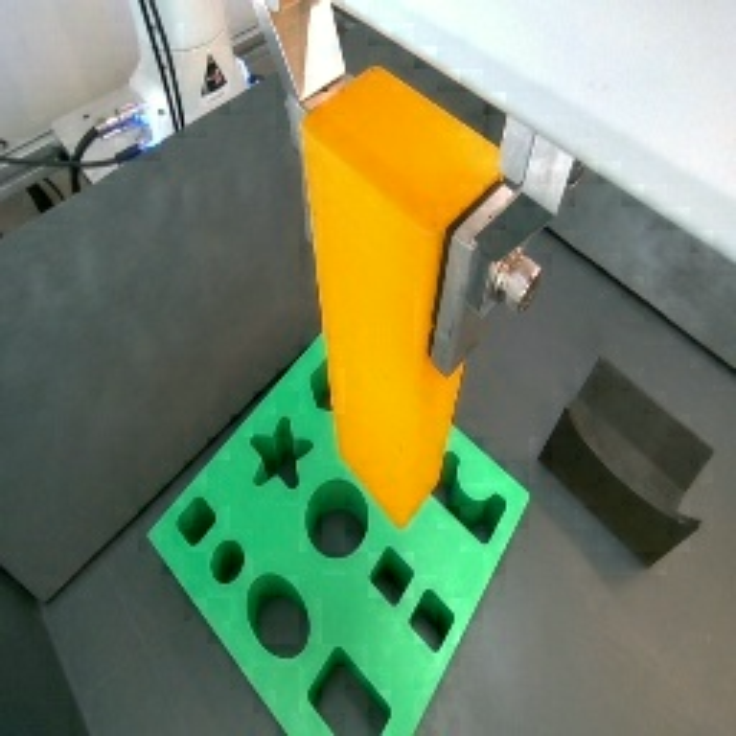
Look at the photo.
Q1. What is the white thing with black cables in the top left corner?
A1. Part of a robot arm

Q2. camera to the green foam board at <303, 579> distance pls
Report lengths in cm. Leave out the unit.
A2. 35.7

Q3. Which sits closer to the camera, pixel <99, 435> or pixel <41, 697>, in this frame?
A3. pixel <41, 697>

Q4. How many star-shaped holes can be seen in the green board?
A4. One

Q5. What depth does the camera see pixel <679, 501> at in cm? Leave out the unit.
A5. 43.8

Q6. Give an estimate of the distance between pixel <679, 501> and the green foam board at <303, 579>. Report lengths in cm. Leave out the unit.
A6. 37.0

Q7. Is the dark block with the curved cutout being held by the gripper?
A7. No, it's resting on the grey surface

